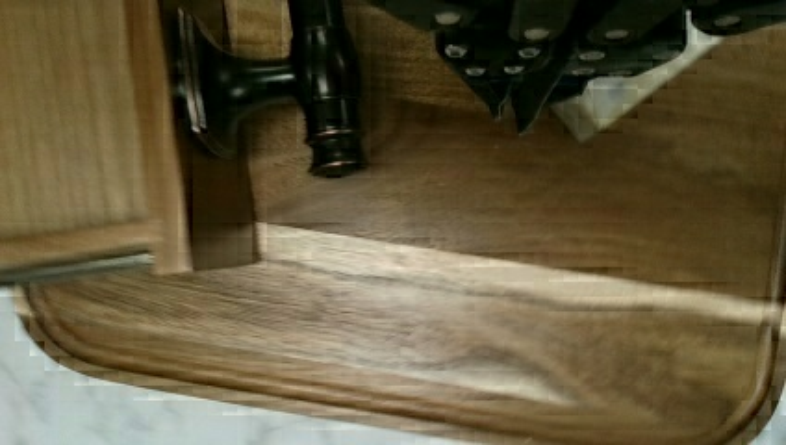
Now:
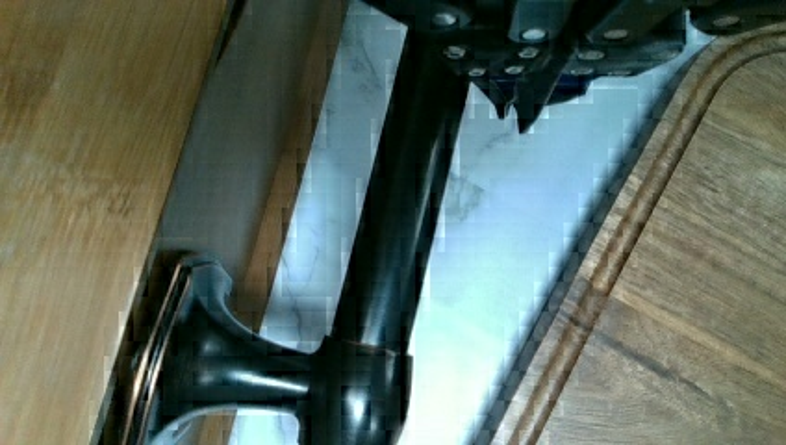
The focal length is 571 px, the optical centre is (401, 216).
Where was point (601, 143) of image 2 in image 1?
out of view
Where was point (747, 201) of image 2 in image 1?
out of view
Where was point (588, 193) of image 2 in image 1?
out of view
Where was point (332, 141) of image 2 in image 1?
out of view
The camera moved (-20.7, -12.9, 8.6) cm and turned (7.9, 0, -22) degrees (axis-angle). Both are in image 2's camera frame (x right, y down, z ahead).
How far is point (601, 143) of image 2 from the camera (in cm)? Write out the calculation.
In image 1: out of view, so can't triangulate
Depth by eye ≈ 23.8 cm
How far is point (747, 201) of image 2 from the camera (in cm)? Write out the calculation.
In image 1: out of view, so can't triangulate
Depth by eye ≈ 23.1 cm
